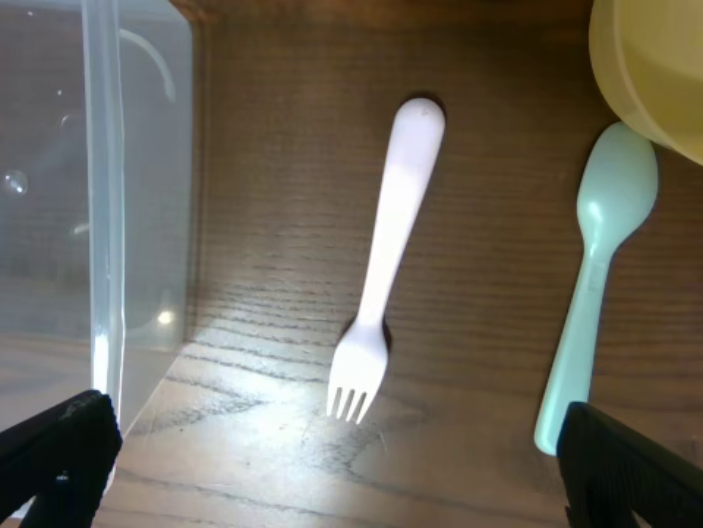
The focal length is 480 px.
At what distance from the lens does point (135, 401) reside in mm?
244

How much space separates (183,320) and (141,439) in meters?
0.074

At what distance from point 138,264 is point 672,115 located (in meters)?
0.248

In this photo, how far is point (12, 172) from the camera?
21.7 cm

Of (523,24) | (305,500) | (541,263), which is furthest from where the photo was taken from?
(305,500)

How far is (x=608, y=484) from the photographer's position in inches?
3.19

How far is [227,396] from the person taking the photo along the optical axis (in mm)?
242

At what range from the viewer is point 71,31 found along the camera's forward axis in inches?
8.00

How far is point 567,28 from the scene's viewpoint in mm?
200

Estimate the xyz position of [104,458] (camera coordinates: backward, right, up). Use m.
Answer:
(-0.090, -0.048, -0.038)

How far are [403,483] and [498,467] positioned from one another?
0.050 metres

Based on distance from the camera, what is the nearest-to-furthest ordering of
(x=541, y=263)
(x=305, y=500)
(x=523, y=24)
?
(x=523, y=24), (x=541, y=263), (x=305, y=500)

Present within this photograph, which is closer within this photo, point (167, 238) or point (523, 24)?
point (523, 24)

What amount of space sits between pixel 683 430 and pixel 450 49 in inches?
8.46

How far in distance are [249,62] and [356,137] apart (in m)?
0.057

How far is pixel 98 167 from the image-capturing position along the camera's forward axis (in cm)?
21.6

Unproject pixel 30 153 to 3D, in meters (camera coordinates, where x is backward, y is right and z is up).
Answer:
(-0.215, -0.151, 0.052)

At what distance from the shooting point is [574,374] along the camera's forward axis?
0.229 m

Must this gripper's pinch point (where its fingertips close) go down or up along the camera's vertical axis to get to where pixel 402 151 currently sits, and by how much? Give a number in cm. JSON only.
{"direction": "up", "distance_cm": 8.3}

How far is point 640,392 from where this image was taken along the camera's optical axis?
23.6cm

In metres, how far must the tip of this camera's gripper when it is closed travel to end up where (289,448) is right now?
0.168

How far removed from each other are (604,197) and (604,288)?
0.043m

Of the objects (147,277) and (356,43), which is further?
(147,277)

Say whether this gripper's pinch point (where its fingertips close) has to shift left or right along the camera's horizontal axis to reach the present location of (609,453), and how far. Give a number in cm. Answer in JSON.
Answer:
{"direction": "right", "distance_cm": 4.7}

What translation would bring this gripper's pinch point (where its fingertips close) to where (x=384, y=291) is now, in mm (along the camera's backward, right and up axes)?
(-129, 19, 22)

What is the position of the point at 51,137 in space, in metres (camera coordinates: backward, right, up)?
(-0.213, -0.140, 0.059)

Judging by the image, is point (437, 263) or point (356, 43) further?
point (437, 263)
